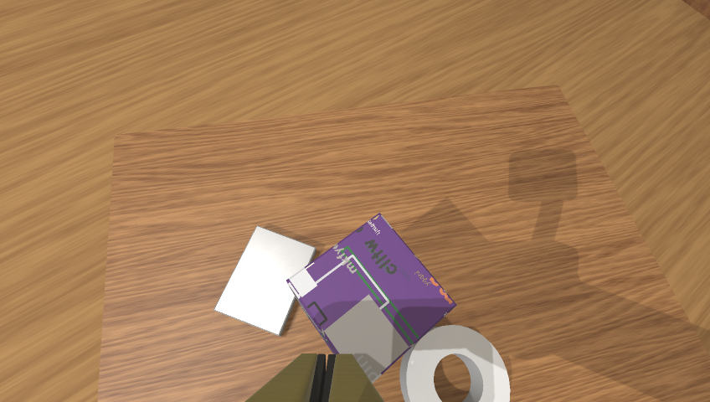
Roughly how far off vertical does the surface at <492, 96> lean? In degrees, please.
around 88°
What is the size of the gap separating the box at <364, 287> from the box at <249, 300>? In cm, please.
around 0.6 cm
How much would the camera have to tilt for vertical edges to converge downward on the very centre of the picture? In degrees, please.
around 24°
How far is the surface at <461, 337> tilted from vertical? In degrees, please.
around 90°
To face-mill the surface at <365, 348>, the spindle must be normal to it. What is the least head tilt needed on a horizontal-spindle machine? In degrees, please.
around 90°
